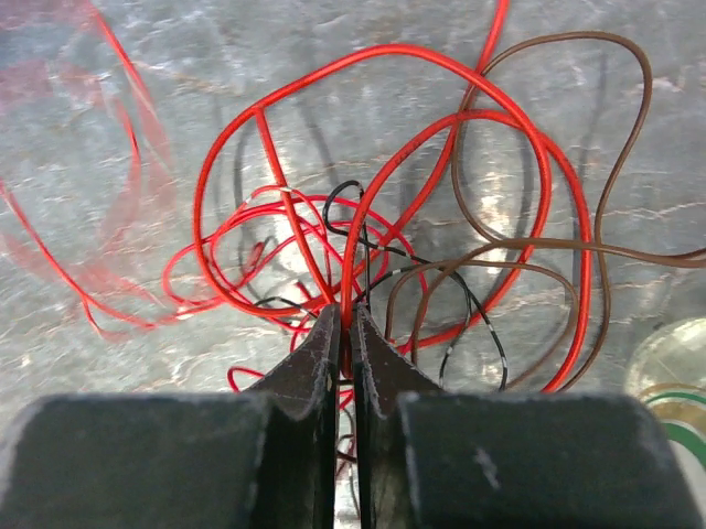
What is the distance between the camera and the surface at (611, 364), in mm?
161
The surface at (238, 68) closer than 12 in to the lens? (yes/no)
yes
